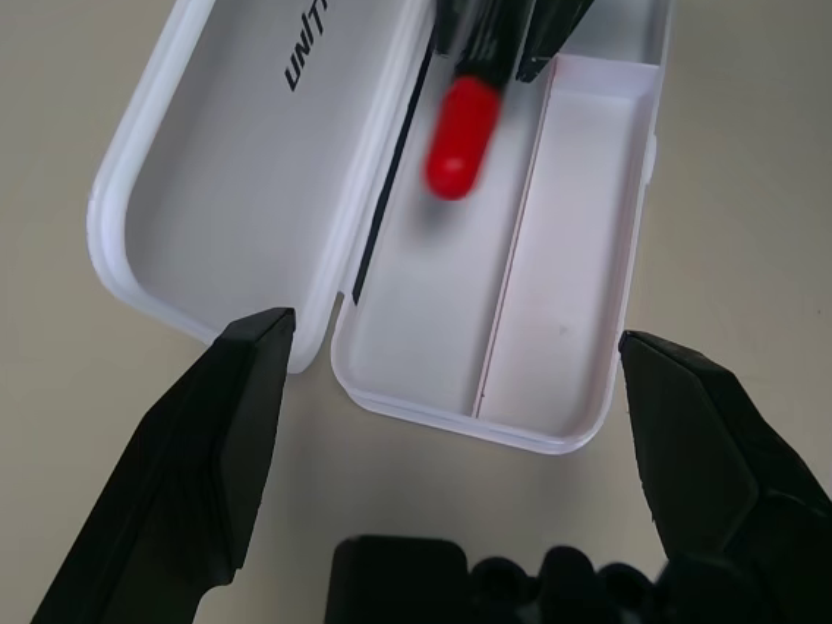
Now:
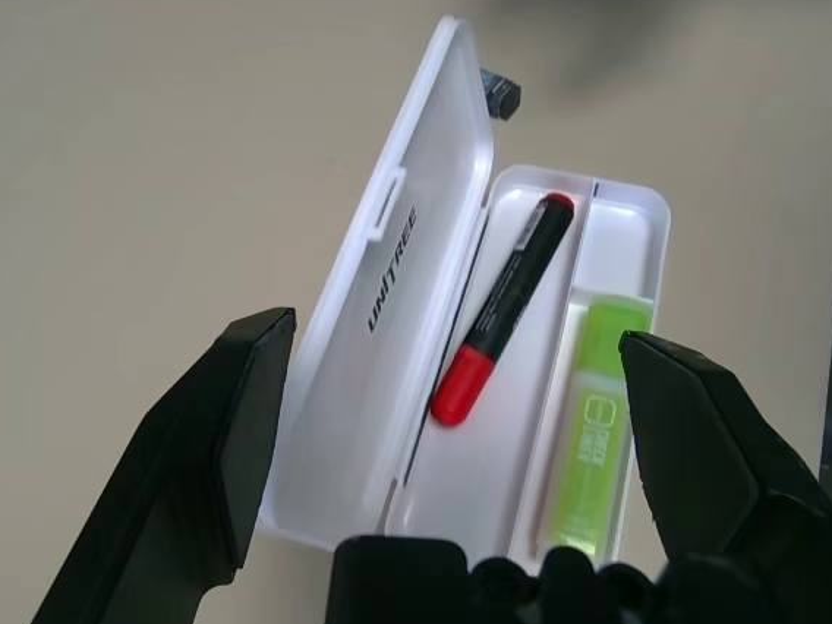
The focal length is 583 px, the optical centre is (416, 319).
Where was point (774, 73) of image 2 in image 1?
out of view
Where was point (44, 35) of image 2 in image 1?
out of view
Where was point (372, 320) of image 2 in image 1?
[292, 73]
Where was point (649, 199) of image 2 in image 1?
out of view
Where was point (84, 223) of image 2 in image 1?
out of view
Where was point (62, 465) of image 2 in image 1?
out of view
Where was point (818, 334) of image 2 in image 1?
out of view
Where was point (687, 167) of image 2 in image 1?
out of view
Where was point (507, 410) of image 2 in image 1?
[478, 211]
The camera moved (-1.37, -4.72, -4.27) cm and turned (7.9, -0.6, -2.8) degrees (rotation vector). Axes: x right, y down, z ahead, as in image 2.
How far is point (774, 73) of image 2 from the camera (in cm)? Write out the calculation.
In image 1: out of view, so can't triangulate
Depth ~ 31.2 cm
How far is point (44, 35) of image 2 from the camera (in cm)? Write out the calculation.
In image 1: out of view, so can't triangulate
Depth ~ 40.2 cm
